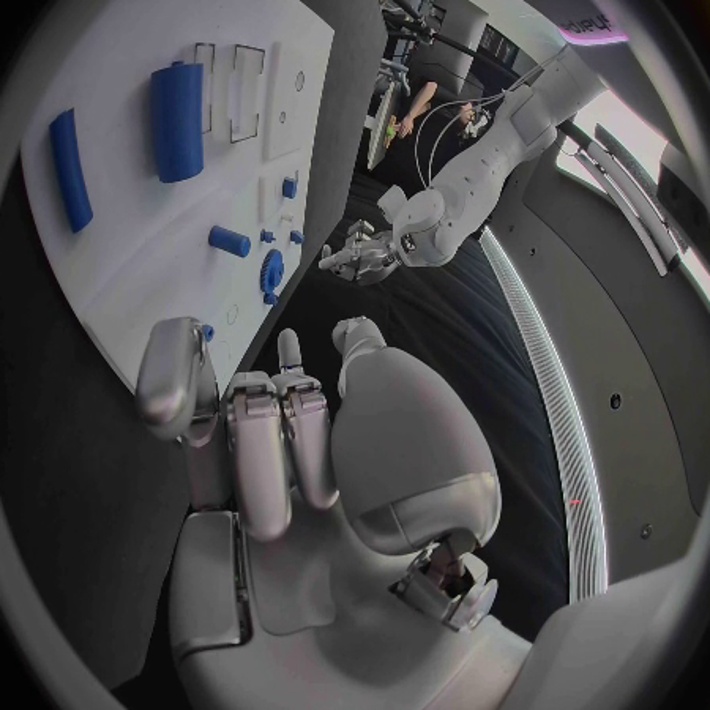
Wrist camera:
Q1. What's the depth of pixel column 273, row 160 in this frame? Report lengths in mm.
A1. about 204mm

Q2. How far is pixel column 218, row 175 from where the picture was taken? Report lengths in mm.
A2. about 133mm

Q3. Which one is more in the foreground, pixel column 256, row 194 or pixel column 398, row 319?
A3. pixel column 256, row 194

